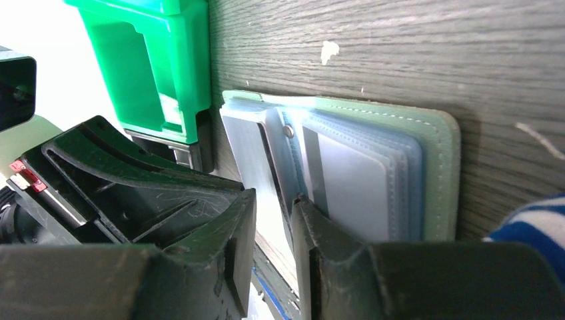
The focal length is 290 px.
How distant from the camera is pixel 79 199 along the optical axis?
0.167 meters

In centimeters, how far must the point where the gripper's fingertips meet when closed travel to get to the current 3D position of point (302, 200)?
2.6

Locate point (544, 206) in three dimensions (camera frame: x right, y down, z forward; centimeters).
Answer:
(5.2, 0.8, 5.5)

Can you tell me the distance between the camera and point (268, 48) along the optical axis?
135 millimetres

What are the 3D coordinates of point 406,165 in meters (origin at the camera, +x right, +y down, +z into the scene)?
(0.033, 0.001, 0.074)

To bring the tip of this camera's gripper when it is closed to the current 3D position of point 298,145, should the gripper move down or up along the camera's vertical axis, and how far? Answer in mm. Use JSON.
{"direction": "up", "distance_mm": 26}

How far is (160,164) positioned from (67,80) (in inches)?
21.38

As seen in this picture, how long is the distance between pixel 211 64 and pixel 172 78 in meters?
0.039

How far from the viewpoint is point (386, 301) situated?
3.2 centimetres

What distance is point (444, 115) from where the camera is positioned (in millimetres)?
68

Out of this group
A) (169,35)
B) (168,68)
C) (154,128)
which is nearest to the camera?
(169,35)

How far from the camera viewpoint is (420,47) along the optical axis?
68 mm

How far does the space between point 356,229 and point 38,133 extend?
19.7 cm

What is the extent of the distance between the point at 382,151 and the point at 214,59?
17.3cm

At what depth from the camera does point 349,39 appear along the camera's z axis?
0.289ft

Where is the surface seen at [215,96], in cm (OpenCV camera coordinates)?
(-5.4, -5.7, 24.4)

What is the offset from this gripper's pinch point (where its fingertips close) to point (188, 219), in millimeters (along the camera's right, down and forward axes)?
(-58, 20, 46)

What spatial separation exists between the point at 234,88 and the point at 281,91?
0.066 meters

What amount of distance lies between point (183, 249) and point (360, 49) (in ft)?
0.248

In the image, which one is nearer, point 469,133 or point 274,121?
point 469,133

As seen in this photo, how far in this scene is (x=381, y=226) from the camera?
0.288ft

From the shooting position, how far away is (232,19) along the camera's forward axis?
159 mm

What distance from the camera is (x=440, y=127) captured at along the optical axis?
6.8 centimetres

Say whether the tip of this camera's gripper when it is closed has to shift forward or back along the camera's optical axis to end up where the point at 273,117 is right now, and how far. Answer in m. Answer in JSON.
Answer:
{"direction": "back", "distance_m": 0.021}

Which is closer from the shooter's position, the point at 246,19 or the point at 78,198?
the point at 246,19

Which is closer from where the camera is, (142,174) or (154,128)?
(142,174)

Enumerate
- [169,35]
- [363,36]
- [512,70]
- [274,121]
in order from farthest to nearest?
[169,35] → [274,121] → [363,36] → [512,70]
